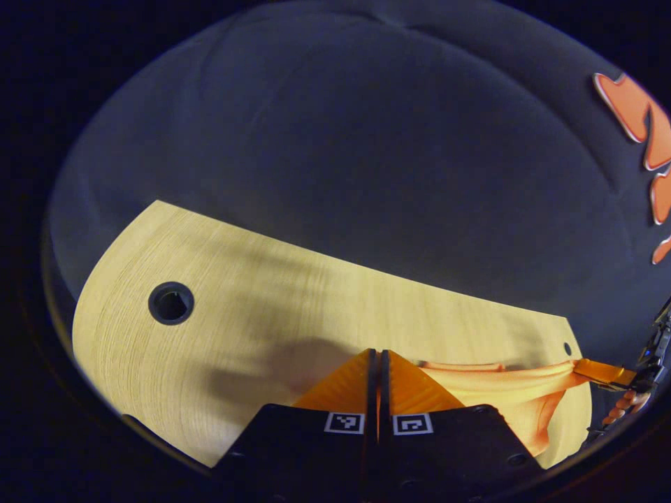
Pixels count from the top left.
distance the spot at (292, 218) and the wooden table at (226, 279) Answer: ~11.9 centimetres
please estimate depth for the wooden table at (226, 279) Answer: ~25.4 centimetres
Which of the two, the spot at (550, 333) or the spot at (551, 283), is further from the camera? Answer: the spot at (550, 333)
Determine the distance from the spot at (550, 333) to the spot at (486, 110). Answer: ~60.8 centimetres
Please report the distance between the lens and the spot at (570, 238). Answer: ~19.0 centimetres
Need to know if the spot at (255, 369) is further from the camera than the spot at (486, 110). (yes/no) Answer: yes
